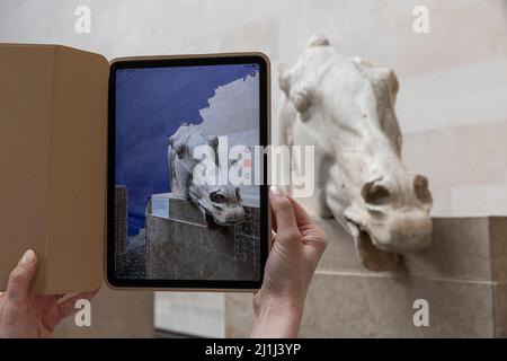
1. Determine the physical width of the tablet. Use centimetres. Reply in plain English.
roughly 16.9 centimeters
